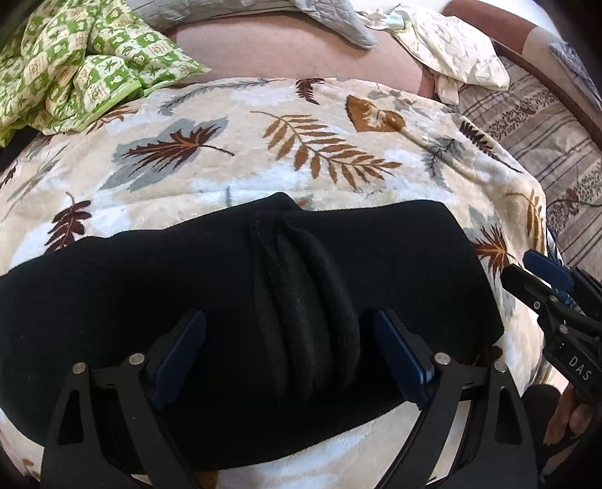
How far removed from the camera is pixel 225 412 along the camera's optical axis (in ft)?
0.28

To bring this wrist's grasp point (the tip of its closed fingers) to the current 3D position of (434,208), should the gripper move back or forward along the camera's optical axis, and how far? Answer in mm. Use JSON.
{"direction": "forward", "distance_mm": 27}

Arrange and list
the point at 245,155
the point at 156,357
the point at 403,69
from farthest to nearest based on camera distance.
the point at 403,69 > the point at 245,155 > the point at 156,357

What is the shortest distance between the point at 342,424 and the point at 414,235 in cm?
12.3

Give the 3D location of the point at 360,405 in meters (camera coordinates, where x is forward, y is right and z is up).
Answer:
(0.095, 0.037, -0.082)

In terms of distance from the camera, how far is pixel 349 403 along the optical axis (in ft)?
0.31

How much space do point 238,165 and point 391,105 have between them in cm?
35.7

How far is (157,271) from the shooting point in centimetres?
10.8

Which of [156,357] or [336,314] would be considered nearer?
[156,357]

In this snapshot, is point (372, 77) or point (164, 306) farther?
point (372, 77)

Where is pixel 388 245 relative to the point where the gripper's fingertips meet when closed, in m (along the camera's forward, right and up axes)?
(0.001, 0.060, 0.035)

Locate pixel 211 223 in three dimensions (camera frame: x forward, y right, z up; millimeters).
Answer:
(138, -48, 14)

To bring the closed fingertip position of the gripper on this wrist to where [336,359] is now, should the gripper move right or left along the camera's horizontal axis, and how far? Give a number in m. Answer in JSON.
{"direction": "right", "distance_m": 0.023}

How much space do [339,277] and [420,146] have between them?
31.1 centimetres

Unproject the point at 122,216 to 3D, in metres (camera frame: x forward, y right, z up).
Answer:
(0.161, -0.144, 0.026)

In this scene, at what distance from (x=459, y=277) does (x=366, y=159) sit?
171mm

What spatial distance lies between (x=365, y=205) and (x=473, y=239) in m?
0.14

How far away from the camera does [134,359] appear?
0.07 metres

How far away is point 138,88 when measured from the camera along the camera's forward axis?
272 millimetres

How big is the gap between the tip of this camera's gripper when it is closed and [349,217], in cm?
6.4

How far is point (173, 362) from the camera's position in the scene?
0.07 m

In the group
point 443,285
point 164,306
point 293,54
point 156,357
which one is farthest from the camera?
point 293,54

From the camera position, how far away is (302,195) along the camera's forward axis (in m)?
0.20

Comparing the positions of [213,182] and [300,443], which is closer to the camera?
[300,443]

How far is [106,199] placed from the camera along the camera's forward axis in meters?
0.17

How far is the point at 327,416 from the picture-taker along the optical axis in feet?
0.30

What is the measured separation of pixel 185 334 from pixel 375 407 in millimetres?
103
